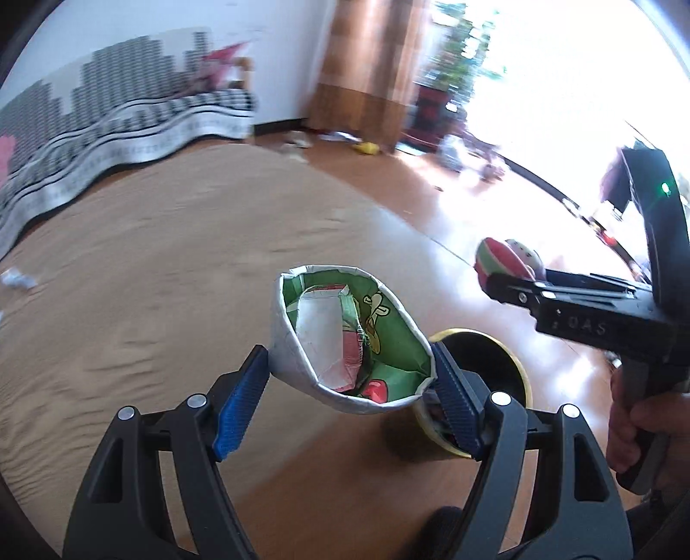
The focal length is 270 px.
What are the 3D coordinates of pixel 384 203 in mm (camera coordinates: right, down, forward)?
(191, -375, 1269)

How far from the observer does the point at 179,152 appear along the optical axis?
0.802 metres

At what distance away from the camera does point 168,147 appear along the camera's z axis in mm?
754

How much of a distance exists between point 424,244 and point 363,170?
136.0cm

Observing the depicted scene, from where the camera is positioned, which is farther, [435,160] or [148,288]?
[435,160]

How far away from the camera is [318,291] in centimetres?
13.8

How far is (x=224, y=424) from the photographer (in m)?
0.065

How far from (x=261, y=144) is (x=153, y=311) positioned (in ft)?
6.007

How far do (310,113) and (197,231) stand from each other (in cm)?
210.3

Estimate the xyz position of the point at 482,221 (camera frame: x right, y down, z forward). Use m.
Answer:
(0.792, -0.337, 1.358)

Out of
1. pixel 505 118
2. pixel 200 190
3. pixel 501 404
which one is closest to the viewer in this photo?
pixel 501 404

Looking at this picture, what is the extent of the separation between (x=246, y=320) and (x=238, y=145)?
0.440 metres

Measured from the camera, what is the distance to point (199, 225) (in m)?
0.278

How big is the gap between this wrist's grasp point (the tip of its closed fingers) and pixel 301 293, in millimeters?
36

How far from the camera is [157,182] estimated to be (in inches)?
13.40

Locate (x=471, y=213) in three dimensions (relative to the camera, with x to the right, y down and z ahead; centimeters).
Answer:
(73.4, -38.9, 139.2)

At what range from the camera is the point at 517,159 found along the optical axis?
94.70 inches

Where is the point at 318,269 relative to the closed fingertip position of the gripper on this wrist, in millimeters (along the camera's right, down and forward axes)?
(-14, -40, 13)

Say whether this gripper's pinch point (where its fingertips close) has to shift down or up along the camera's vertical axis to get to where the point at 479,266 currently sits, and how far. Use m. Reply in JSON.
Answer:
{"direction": "up", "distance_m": 0.044}

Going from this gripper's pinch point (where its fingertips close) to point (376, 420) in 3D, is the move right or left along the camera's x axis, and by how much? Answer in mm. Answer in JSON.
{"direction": "right", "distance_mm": 22}

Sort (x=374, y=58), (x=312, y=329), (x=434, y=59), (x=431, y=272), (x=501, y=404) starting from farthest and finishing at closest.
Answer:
1. (x=434, y=59)
2. (x=374, y=58)
3. (x=431, y=272)
4. (x=312, y=329)
5. (x=501, y=404)

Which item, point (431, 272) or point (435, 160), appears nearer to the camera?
point (431, 272)

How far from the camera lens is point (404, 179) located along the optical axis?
1539 millimetres

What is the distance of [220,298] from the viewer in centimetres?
21.3

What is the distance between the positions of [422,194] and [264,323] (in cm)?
142.6

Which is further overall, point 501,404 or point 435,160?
point 435,160

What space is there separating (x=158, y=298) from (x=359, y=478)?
22.1cm
